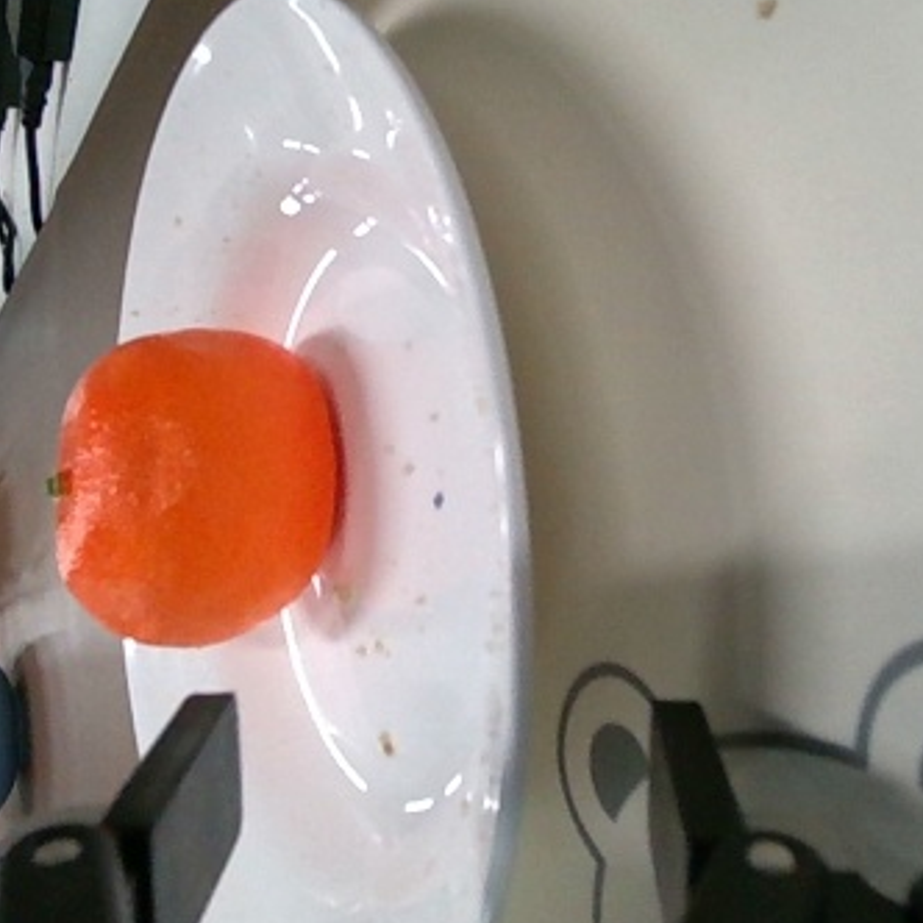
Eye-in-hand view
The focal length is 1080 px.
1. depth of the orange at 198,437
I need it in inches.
It's 9 in away.
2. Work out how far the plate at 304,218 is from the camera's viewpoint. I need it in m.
Around 0.26 m.
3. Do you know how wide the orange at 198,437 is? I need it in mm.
Close to 61 mm.
